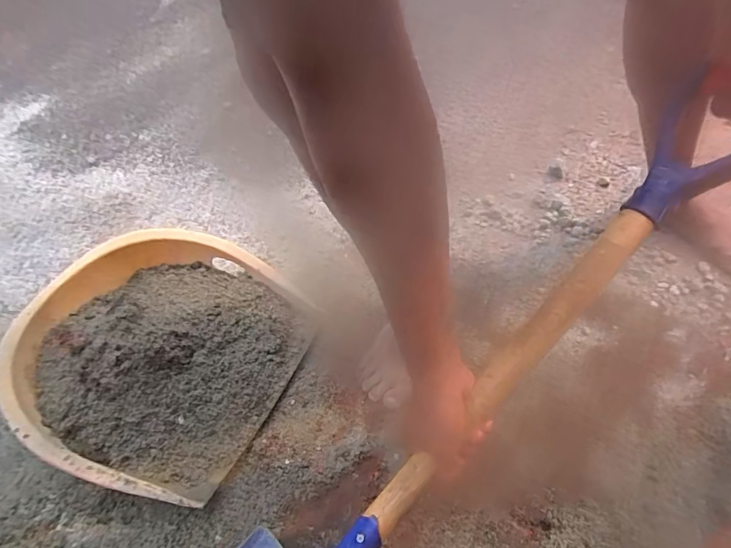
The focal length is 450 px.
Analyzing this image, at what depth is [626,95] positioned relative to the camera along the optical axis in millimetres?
1169

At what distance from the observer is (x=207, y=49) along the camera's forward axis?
1634 millimetres

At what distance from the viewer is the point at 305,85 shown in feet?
1.033

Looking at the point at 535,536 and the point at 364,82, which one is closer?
the point at 364,82

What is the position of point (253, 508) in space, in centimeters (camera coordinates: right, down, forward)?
(-15.9, 33.8, 62.4)

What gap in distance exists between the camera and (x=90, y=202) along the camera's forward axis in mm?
1141

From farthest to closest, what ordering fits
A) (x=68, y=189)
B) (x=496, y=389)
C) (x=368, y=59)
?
1. (x=68, y=189)
2. (x=496, y=389)
3. (x=368, y=59)

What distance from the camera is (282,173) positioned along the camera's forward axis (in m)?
1.138

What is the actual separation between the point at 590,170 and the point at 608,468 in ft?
2.188

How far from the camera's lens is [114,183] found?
3.924 feet

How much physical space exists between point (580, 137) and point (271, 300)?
32.33 inches

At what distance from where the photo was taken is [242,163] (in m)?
1.167

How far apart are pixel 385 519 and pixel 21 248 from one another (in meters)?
1.044

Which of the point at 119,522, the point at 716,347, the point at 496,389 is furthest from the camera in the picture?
the point at 716,347

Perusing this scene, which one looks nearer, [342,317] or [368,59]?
[368,59]

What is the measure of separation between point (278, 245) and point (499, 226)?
46.0cm

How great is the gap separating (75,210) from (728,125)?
4.954ft

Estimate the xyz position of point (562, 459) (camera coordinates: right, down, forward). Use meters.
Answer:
(0.291, 0.274, 0.628)

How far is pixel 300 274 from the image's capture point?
2.897 feet

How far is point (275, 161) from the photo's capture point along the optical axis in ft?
3.840

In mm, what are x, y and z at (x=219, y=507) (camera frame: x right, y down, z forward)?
(-210, 337, 630)

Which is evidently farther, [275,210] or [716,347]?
[275,210]

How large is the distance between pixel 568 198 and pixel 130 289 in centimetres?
87.2
